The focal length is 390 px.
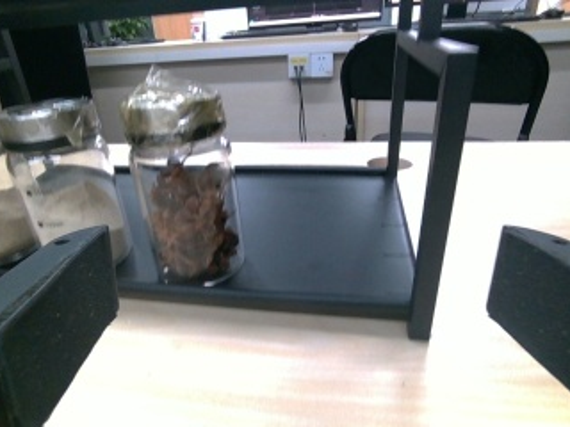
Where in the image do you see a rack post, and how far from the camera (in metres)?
[433, 161], 0.183 metres

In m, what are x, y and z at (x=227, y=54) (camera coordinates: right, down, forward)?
(-0.250, -0.685, 1.657)

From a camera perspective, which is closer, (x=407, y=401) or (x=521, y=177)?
(x=407, y=401)

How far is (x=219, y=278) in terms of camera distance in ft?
0.92

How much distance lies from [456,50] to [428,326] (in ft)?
0.50

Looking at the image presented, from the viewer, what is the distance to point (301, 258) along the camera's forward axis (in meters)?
0.30

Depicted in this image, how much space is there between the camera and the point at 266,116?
1.75 m

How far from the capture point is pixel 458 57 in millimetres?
160

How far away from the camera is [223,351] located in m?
0.24

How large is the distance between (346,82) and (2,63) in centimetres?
79.5

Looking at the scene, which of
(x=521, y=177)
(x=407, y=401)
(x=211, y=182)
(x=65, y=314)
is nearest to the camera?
(x=65, y=314)

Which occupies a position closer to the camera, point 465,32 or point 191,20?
point 465,32

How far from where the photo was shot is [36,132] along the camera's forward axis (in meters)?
0.24

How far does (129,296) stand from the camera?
0.947 ft

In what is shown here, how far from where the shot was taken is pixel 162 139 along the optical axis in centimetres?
22.7

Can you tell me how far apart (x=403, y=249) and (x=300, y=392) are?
14.7 cm

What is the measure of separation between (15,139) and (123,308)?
135 mm

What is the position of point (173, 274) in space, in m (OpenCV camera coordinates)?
(-0.080, 0.044, 0.275)
